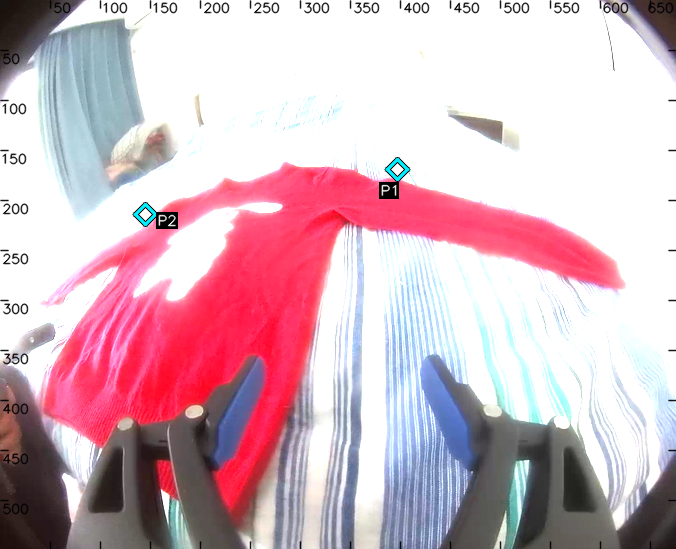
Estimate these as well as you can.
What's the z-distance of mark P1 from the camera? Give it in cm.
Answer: It's roughly 38.7 cm from the lens.
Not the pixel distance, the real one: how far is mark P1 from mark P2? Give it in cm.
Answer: They're about 57.9 cm apart.
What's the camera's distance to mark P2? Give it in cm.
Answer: 48.7 cm, roughly.
